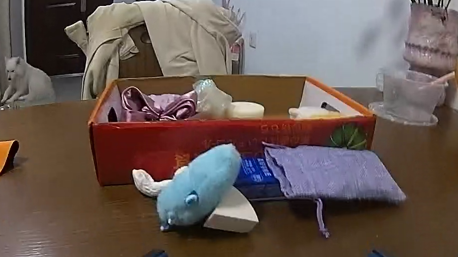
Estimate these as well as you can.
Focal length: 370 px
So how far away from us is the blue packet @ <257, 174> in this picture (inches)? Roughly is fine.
14 in.
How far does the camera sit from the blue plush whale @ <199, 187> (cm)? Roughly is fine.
29 cm.
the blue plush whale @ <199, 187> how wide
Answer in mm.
41 mm.
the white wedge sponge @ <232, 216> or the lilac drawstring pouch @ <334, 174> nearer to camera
The white wedge sponge.
